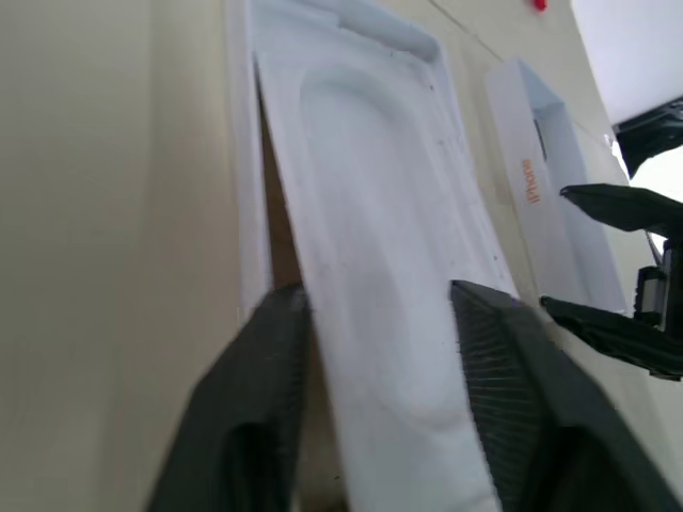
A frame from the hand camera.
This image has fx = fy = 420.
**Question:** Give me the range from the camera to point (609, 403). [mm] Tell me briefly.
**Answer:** 63 millimetres, roughly.

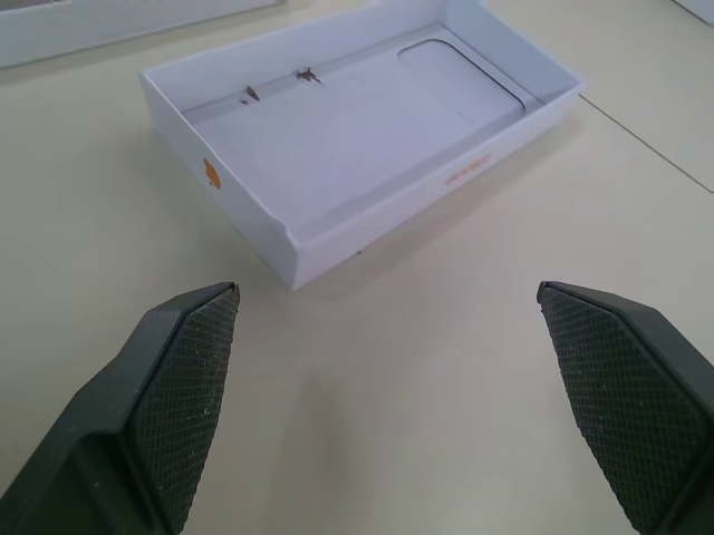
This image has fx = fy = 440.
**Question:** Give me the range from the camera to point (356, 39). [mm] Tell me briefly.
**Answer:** 243 millimetres, roughly.

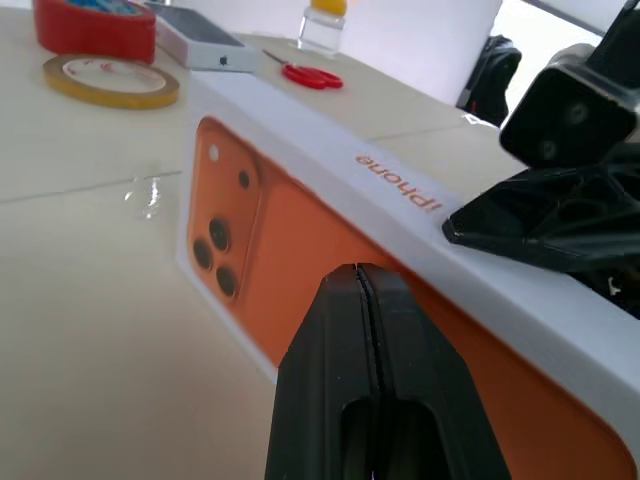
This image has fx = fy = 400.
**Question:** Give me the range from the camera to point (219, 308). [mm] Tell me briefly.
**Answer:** 177 millimetres, roughly.

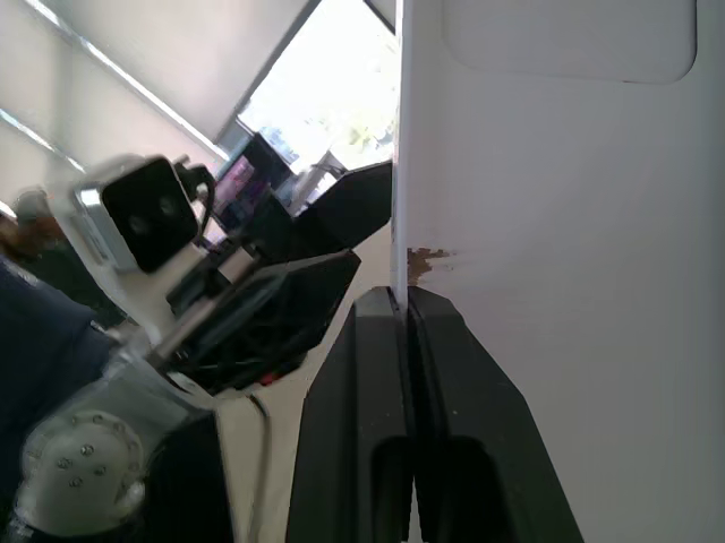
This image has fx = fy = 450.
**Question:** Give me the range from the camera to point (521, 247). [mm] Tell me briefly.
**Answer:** 122 millimetres, roughly.

